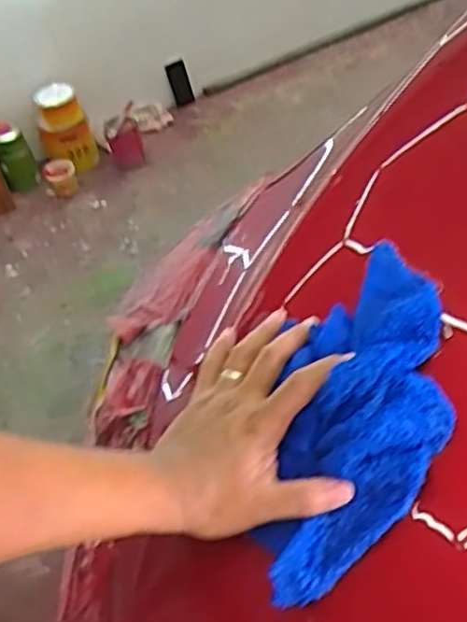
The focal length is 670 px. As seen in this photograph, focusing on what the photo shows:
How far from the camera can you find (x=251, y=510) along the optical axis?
1.487 feet

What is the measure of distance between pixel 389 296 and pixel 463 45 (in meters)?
0.443

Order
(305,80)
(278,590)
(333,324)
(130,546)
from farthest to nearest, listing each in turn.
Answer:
(305,80), (130,546), (333,324), (278,590)

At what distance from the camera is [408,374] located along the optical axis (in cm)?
46.1

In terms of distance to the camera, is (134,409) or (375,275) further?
(134,409)

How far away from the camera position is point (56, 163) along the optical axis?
2.530 metres

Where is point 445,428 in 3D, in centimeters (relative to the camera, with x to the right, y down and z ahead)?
(14.6, 8.1, 44.2)

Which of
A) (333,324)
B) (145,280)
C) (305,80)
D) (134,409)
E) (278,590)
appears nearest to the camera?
(278,590)

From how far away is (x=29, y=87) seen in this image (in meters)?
2.543

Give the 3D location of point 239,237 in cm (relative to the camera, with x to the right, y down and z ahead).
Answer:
(1.0, -7.8, 74.7)

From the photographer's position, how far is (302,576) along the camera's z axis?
42.2 centimetres

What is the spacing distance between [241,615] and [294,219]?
1.430 feet

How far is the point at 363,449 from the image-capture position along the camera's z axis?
0.430 meters

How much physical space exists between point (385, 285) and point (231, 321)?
5.38 inches

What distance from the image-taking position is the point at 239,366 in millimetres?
519

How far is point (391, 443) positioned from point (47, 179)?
232.7 centimetres

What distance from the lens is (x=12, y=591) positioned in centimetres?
143.8

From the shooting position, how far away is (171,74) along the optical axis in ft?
8.499

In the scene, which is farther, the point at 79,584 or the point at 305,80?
the point at 305,80

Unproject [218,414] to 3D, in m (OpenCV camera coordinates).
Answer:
(-0.010, 0.077, 0.496)

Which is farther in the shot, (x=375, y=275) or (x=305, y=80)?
(x=305, y=80)

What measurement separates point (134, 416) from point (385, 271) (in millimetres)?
263
